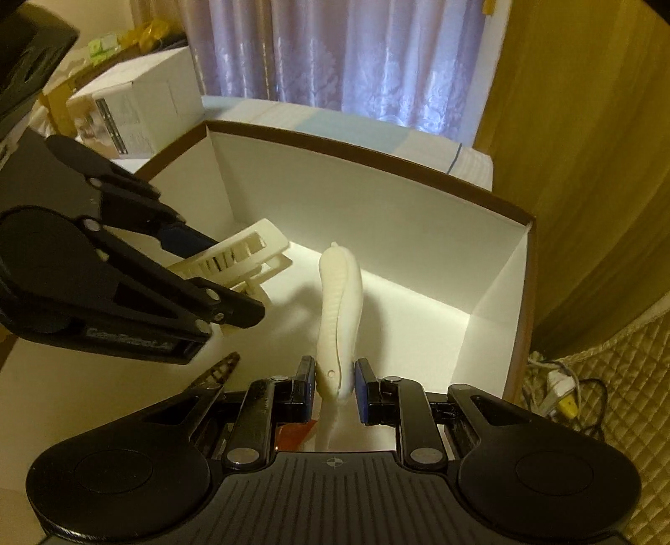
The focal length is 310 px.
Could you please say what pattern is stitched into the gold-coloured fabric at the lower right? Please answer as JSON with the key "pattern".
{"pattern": "diamond"}
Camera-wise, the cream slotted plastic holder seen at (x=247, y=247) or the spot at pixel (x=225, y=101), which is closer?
The cream slotted plastic holder seen at (x=247, y=247)
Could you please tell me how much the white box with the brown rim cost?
I can't tell what the box cost from the photo.
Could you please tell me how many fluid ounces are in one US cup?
There are 8 US fluid ounces in one US cup.
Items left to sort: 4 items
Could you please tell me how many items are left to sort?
4 items
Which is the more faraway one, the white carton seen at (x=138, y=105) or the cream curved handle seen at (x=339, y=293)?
The white carton
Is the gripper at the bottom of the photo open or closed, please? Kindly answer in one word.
Closed
